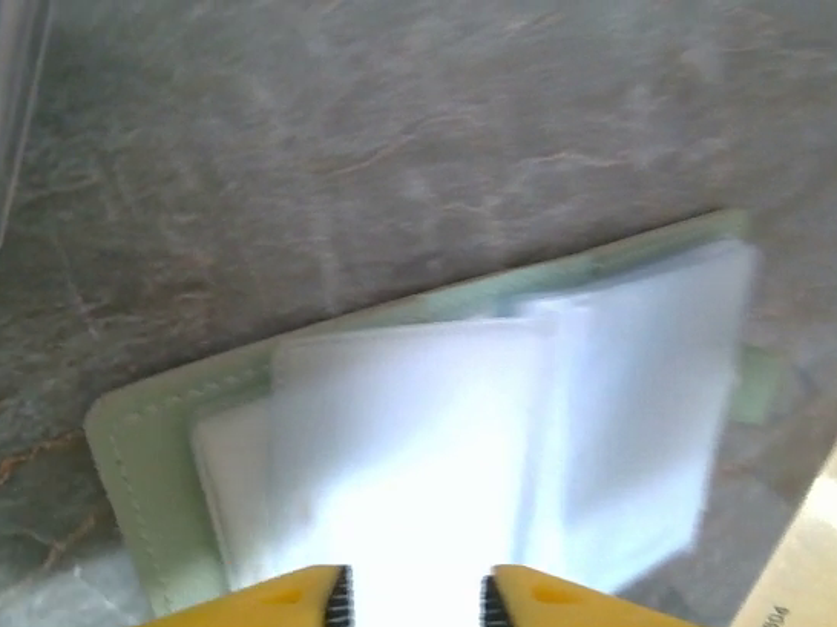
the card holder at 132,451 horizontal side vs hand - Left
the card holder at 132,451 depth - 94 mm
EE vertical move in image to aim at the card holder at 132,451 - Up
